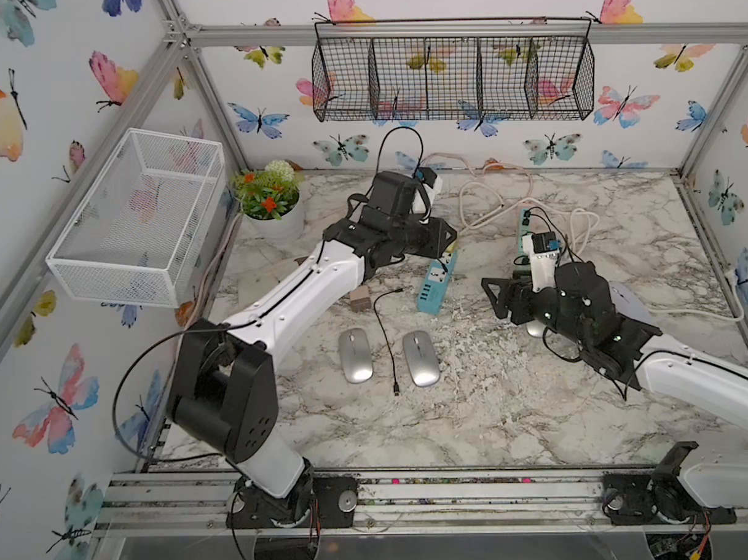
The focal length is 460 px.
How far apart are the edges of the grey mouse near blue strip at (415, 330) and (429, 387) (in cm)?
11.1
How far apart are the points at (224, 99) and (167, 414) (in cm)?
82.7
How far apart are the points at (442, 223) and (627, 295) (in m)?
0.481
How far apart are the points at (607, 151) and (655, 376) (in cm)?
79.3
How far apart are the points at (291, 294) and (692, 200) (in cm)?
111.3
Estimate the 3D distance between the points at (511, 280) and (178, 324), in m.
0.729
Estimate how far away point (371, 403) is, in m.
0.860
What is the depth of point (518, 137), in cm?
120.5
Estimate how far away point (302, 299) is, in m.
0.513
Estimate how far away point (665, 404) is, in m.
0.857
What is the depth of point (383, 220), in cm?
65.6
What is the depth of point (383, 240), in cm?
63.1
